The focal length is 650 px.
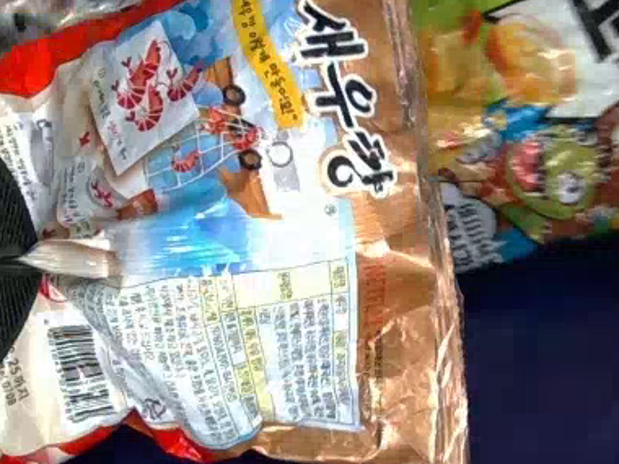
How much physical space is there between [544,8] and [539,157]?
63 mm

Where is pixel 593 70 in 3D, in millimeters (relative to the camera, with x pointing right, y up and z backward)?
(119, 68, -283)

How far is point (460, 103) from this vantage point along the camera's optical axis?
0.914 feet

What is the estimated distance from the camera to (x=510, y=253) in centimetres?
30.3

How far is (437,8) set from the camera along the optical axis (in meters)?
0.29

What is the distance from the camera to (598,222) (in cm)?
30.1

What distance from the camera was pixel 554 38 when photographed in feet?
0.93

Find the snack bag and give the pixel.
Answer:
(271, 285)

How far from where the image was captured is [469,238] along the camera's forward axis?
0.30m

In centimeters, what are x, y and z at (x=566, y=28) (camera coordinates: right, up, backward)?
(10.7, 8.6, -28.3)

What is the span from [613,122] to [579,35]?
0.132 feet

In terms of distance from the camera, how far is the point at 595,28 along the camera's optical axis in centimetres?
28.5

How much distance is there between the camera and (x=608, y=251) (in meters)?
0.31
